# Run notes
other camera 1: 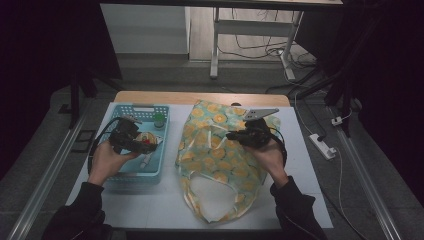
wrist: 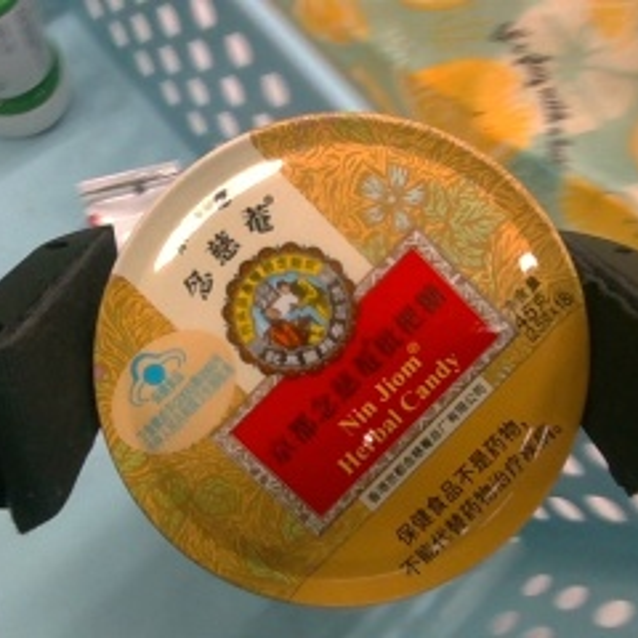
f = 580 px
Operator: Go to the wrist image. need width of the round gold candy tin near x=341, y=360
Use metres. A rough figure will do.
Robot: 0.07
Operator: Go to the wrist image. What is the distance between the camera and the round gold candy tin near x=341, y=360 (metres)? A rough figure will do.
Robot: 0.07
